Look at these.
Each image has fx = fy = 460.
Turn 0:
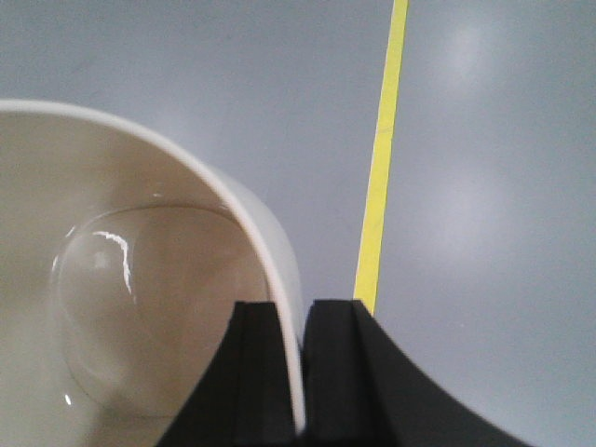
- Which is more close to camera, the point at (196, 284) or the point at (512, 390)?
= point at (196, 284)
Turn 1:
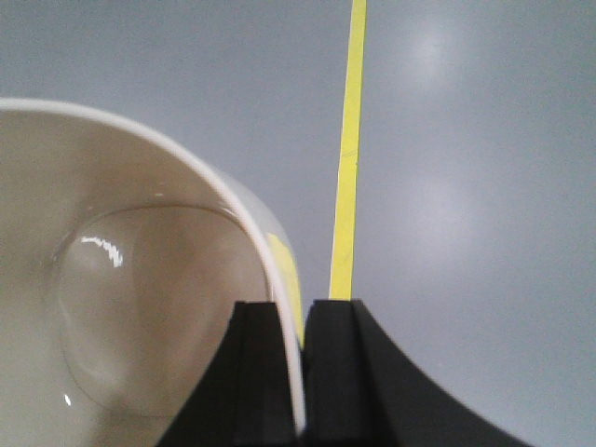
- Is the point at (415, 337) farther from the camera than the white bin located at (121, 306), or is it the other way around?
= point at (415, 337)
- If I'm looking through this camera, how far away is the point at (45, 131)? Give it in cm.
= 13.8
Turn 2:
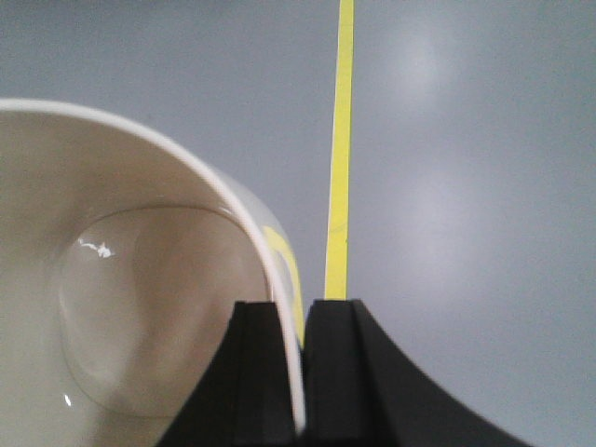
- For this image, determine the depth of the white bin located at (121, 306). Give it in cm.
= 19.9
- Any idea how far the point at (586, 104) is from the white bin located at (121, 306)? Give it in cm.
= 119.3
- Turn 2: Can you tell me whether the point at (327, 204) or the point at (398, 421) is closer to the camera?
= point at (398, 421)
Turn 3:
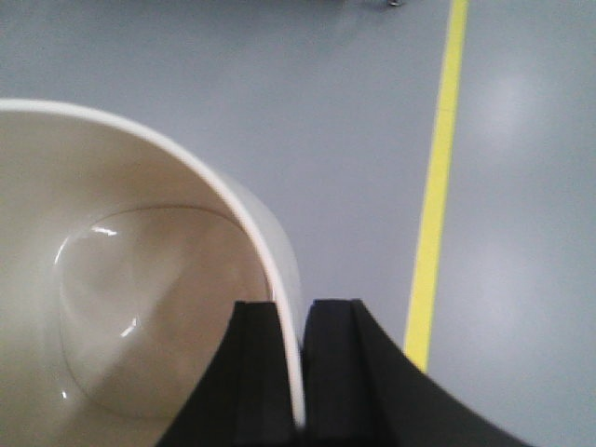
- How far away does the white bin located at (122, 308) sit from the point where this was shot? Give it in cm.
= 20.0
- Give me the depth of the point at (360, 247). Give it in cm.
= 129.2
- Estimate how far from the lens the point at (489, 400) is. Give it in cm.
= 109.7
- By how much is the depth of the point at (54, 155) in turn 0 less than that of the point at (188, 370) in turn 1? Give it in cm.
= 4.8
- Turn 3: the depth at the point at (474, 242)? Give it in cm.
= 131.4
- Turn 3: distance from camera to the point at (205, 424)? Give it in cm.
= 7.4
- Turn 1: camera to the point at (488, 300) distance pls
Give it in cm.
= 113.1
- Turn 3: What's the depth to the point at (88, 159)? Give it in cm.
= 15.8
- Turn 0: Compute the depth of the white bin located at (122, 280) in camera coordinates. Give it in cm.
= 19.8
